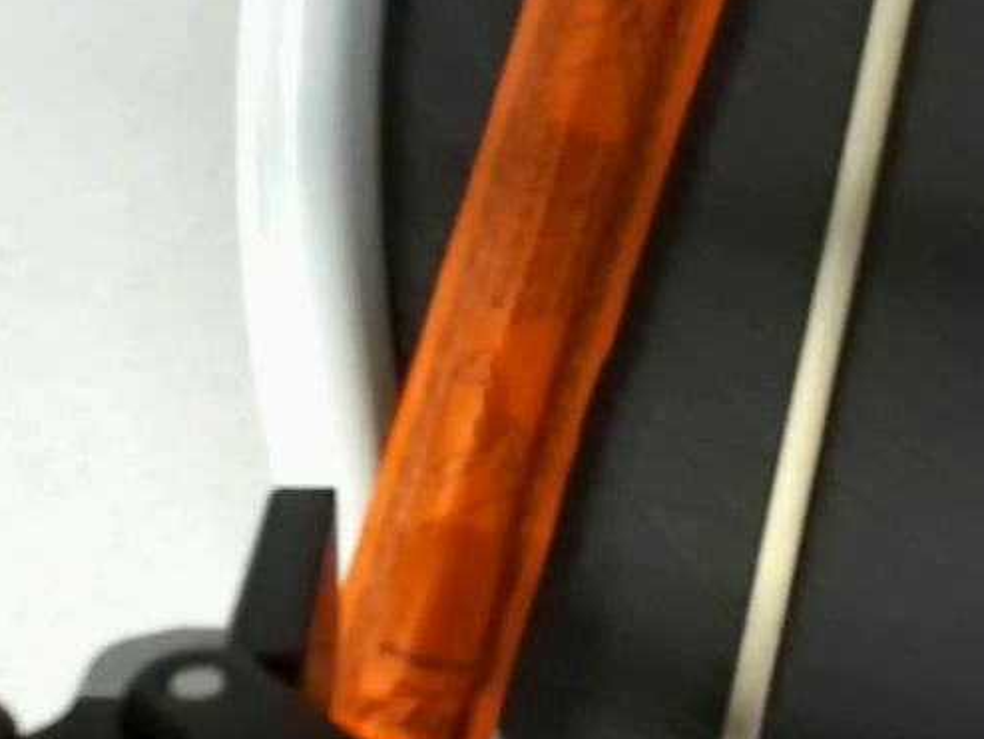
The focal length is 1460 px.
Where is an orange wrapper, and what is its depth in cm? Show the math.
Location: (544, 251)
Edge pixels: (471, 169), (655, 228)
Size in pixels = sqrt((655 - 471)^2 + (228 - 169)^2) = 193 px
Actual size: about 2.6 cm
Depth = focal length * actual size / size in pixels = 1460 * 2.6 / 193 = 19.7 cm
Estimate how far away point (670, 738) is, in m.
0.207
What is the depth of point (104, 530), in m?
0.216
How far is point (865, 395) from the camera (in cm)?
20.7
